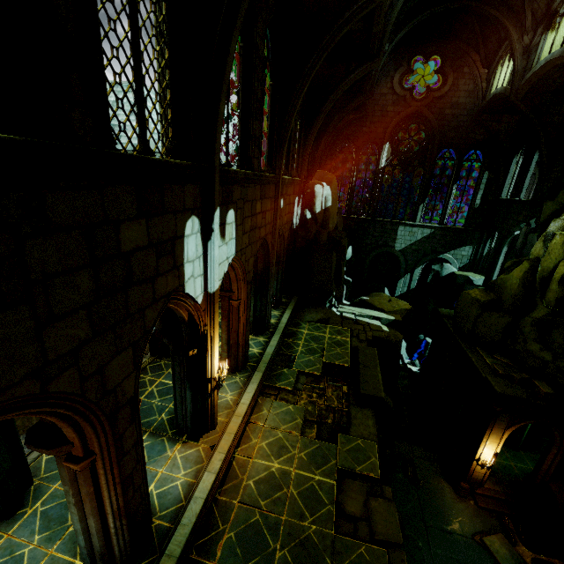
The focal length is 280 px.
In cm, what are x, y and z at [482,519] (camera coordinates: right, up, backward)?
(977, -1157, -1374)

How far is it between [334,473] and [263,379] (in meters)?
3.81

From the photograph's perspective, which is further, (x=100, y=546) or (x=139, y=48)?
(x=100, y=546)

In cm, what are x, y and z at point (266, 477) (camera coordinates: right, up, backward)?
(-39, -498, -719)

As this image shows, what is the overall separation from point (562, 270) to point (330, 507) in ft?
46.6

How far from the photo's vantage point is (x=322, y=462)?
25.4 feet

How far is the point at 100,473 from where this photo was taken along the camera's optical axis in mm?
4211

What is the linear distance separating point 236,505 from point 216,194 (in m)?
7.09

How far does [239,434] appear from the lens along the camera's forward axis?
803 centimetres

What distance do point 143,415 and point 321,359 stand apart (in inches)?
272

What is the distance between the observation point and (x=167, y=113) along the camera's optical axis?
16.6ft

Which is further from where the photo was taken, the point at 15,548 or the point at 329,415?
the point at 329,415

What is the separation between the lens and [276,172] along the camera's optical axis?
1096 centimetres

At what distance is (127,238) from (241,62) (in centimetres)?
608

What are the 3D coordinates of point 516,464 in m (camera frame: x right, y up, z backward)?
(13.47, -10.49, -16.17)

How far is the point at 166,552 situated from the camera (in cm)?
532

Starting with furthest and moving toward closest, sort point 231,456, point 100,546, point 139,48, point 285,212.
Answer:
point 285,212 > point 231,456 > point 100,546 > point 139,48

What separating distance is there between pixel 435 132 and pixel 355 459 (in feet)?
87.5

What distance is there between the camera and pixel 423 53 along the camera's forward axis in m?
22.8

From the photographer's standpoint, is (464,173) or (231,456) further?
(464,173)

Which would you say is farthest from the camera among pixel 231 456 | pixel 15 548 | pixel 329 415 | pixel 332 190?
pixel 332 190

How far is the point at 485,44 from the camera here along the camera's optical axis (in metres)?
21.4

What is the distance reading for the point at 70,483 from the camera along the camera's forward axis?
4.34 metres
